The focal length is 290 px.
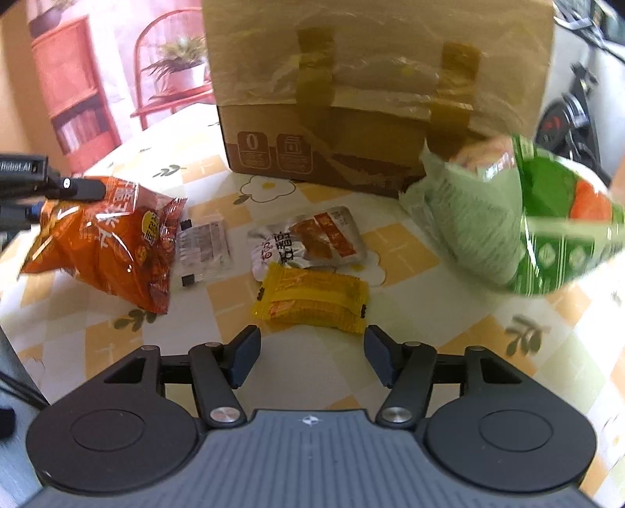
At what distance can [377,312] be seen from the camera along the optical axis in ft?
0.581

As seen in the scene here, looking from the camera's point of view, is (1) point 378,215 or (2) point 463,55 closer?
(2) point 463,55

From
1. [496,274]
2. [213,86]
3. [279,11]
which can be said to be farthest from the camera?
[213,86]

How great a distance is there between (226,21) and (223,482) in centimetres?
28.4

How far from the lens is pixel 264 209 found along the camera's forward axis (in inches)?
10.06

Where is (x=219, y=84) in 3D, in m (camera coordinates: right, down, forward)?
(-0.086, -0.166, 0.228)

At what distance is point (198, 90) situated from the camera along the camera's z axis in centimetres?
89.5

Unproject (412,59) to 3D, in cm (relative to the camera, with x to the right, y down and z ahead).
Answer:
(7.2, -14.3, 16.2)

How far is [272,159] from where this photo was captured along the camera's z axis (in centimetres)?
27.3

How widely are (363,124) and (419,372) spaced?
198 mm

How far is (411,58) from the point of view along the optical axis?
6.38 inches

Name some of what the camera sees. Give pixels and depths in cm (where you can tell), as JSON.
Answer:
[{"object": "exercise bike", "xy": [566, 117]}, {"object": "taped cardboard box", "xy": [375, 97], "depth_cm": 19.2}]

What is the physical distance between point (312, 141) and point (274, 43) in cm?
9.4

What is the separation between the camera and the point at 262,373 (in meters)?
0.154

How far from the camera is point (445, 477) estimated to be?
36 millimetres

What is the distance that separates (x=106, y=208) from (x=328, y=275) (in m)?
0.162

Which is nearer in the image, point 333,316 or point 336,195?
point 333,316

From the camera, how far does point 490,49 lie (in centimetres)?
13.4
